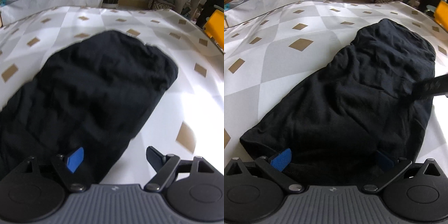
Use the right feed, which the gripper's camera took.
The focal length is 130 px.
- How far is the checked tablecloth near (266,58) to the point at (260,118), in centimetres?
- 15 cm
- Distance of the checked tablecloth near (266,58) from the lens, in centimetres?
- 23 cm
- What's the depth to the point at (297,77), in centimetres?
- 21 cm
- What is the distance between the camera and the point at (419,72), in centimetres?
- 21 cm
